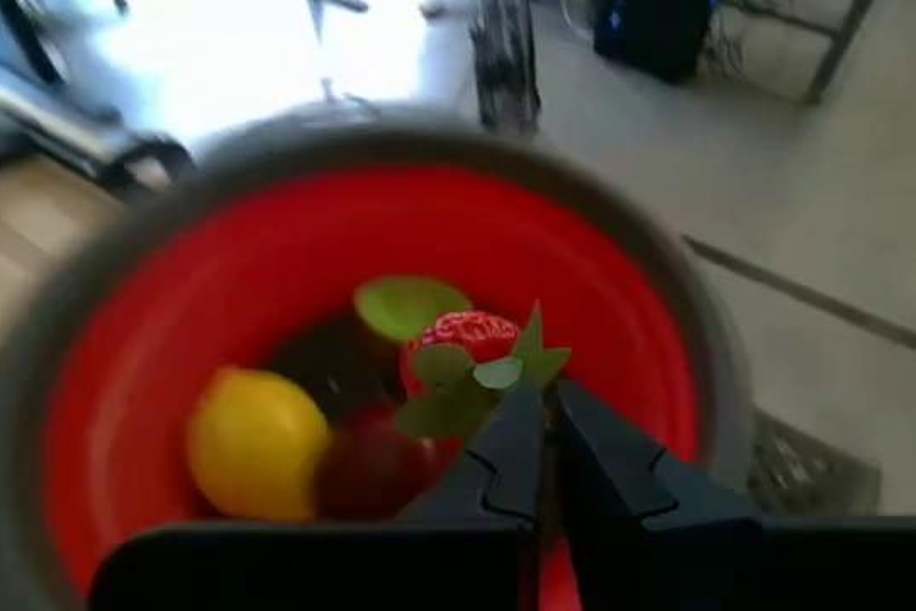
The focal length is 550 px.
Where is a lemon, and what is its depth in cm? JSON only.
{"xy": [258, 425], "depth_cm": 17.3}
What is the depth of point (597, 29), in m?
2.579
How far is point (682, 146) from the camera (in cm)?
214.4
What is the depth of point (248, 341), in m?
0.207
